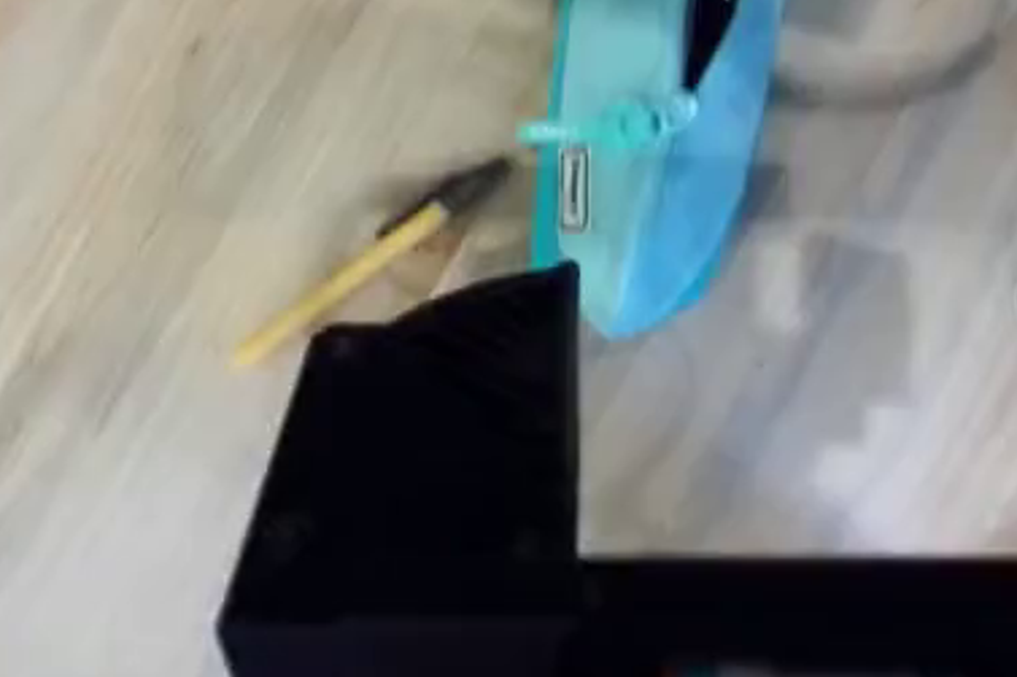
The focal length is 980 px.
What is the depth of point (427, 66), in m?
0.433
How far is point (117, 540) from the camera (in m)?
0.422
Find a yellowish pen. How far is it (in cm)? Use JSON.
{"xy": [362, 265], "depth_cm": 42.0}
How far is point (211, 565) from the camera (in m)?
0.421
